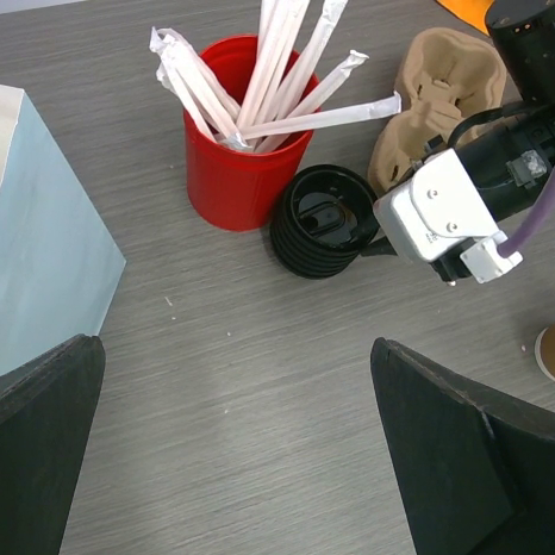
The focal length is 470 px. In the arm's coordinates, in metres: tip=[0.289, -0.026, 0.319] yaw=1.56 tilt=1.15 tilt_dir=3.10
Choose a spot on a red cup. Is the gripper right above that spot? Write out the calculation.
Red cup: at (236, 187)
Spot straight below the gripper: (215, 394)
Gap right in the image: about 0.012 m
Gap up in the image: about 0.163 m
Image right, in the arm's axes = (cos(yaw), sin(yaw)) = (cos(1.56), sin(1.56)) = (0.011, 1.000)
Image up, in the arm's axes = (-sin(yaw), cos(yaw)) = (-1.000, 0.011)
Move = gap right * image right + gap up * image up = 0.012 * (0.011, 1.000) + 0.163 * (-1.000, 0.011) = (-0.163, 0.014) m
New position = tip + move = (0.289, -0.026) + (-0.163, 0.014) = (0.126, -0.012) m
Length of the move = sqrt((-0.163)^2 + 0.014^2) = 0.164 m
Lined up (within 0.02 m)? 0.164 >= 0.02, so no
